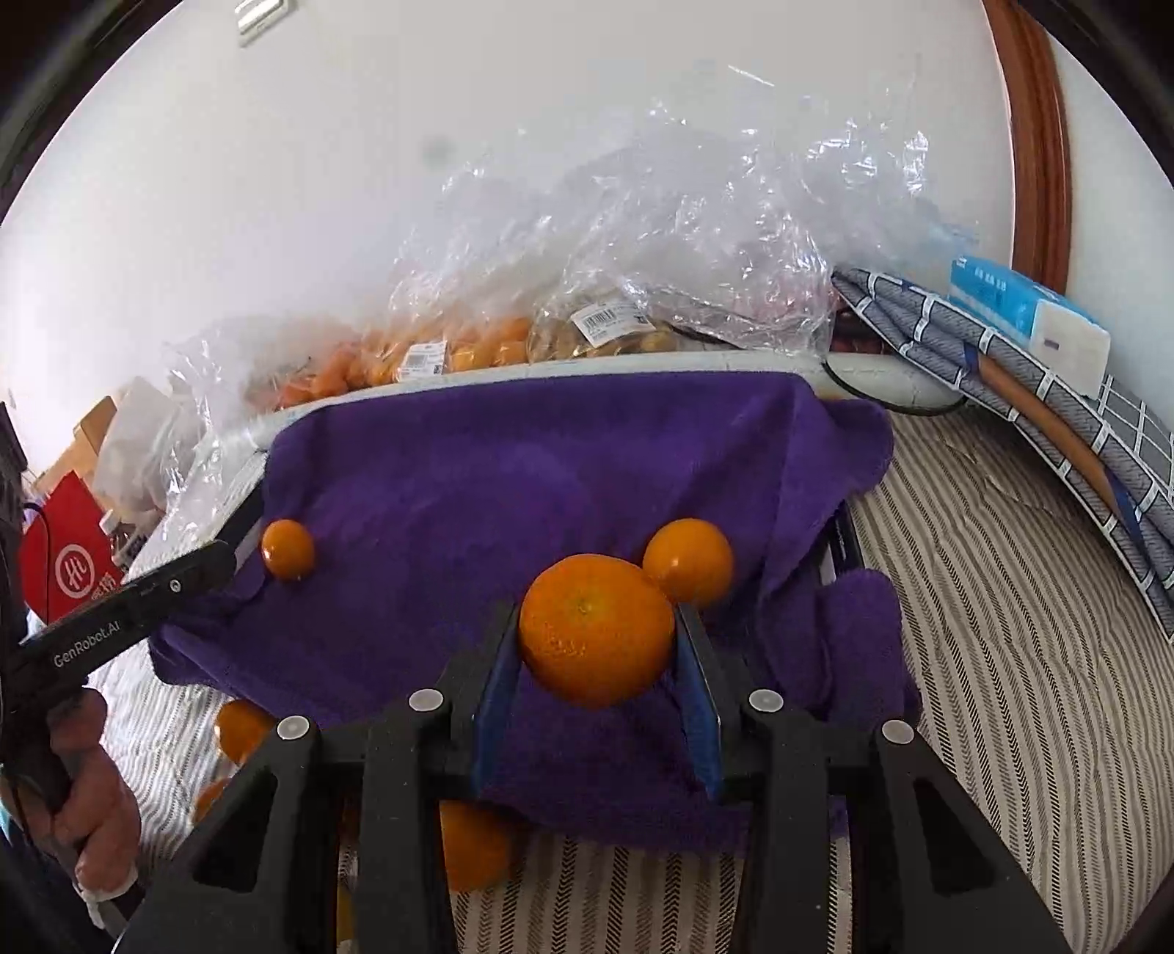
* **width across the large orange seen at x=596, y=624:** 3.9 cm
* **measured depth of the large orange seen at x=596, y=624:** 10.3 cm
* **the large orange seen at x=596, y=624 distance from the purple towel seen at x=434, y=501:** 16.0 cm
